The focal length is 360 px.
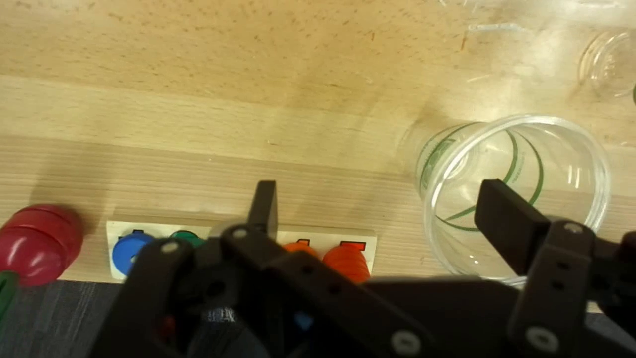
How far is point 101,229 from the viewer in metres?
0.30

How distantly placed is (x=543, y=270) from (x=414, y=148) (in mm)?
207

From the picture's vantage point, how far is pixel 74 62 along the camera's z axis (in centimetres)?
25.1

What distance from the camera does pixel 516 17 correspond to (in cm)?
26.0

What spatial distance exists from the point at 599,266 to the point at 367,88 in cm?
19.2

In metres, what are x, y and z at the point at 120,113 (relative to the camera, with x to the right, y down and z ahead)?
(-0.144, -0.049, 0.265)

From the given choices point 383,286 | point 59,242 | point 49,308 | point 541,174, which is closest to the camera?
point 383,286

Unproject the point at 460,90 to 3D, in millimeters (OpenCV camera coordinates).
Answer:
(107, -68, 276)

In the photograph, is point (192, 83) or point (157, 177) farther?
point (157, 177)

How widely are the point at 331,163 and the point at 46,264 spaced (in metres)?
0.21

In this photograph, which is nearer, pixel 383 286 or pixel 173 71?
pixel 383 286

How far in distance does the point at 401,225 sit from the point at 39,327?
156.0 cm

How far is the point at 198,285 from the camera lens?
0.361 feet

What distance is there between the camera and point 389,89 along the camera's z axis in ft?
0.89

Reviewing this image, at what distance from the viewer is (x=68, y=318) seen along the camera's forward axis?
1314 millimetres

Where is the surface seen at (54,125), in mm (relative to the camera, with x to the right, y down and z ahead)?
(-192, -40, 265)

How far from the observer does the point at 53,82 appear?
0.26 metres

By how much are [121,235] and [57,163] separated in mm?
71

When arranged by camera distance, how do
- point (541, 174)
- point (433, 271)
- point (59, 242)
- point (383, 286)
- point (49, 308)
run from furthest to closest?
point (49, 308) > point (433, 271) > point (541, 174) > point (59, 242) > point (383, 286)

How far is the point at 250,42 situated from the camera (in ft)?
0.83

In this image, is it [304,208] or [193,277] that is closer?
[193,277]

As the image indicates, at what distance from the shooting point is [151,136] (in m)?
0.27
